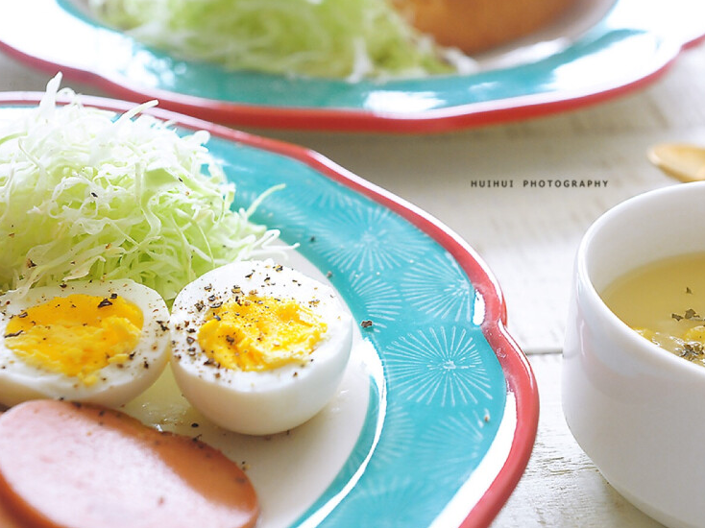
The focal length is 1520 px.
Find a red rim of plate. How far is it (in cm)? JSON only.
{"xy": [345, 118], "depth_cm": 48.5}
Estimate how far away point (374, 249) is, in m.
0.423
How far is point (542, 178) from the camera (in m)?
0.499
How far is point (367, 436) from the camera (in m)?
0.372
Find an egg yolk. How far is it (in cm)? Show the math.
Position in the image: (76, 334)
Endpoints: (5, 341), (142, 326)
Apparent span = sqrt((142 - 5)^2 + (341 - 326)^2) = 138 px
Real span ≈ 3.5 cm
Depth = focal length * real span / apparent span = 1520 * 3.5 / 138 = 38.6 cm
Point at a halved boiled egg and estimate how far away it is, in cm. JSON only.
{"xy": [60, 343], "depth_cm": 37.6}
